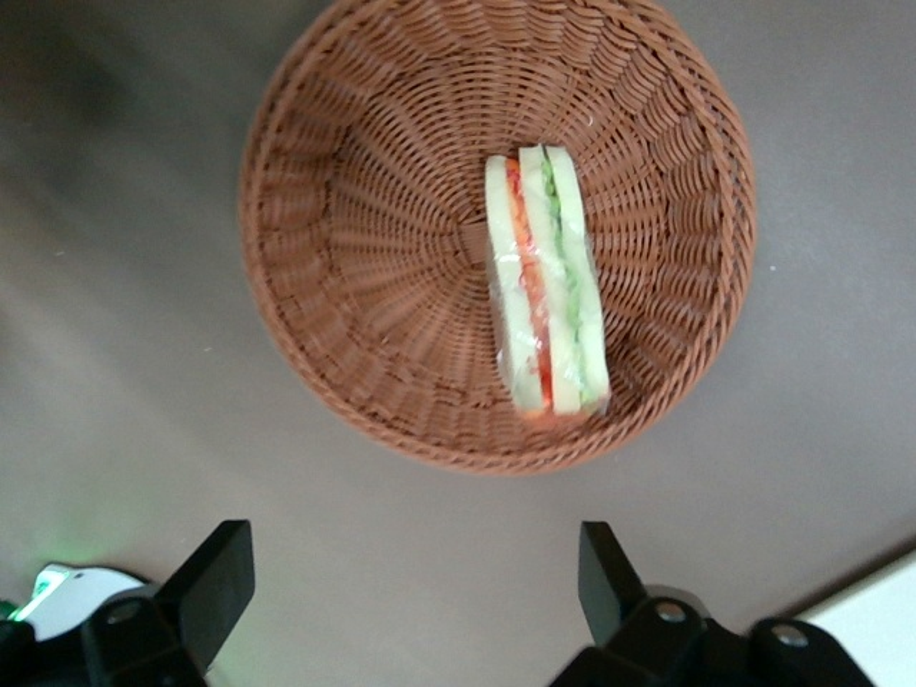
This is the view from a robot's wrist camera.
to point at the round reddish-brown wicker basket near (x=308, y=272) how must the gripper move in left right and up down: Just 8.9 cm left and 6.9 cm up.
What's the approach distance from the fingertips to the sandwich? 12.3 cm ahead.
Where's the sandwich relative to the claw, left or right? Looks like right.
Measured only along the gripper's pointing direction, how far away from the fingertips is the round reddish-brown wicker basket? 22.1 cm more.
